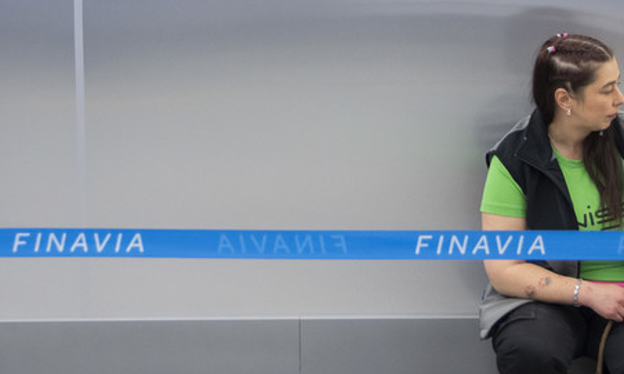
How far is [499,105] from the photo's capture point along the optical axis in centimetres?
359

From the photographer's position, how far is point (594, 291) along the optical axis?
3.19 meters

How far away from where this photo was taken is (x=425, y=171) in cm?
365

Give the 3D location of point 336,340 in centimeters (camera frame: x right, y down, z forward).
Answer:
(8, 47, 369)

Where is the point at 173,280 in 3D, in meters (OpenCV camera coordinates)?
(-0.42, 0.29, 3.72)

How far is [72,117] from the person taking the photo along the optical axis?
3.64m

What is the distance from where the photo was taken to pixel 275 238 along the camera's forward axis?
302cm

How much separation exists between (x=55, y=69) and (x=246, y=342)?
1.01 metres

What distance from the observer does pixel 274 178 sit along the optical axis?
3.66 meters

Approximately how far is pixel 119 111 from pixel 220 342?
77 centimetres

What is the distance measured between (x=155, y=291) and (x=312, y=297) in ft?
1.59

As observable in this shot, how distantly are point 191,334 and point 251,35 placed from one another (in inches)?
36.9

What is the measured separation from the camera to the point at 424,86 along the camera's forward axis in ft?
11.8

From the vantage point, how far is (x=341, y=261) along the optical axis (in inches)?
146

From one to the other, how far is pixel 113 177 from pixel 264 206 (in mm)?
465

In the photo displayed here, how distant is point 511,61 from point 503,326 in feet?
2.67

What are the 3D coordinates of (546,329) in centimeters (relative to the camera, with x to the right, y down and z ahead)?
(64, 39, 323)

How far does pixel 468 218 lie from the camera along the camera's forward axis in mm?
3664
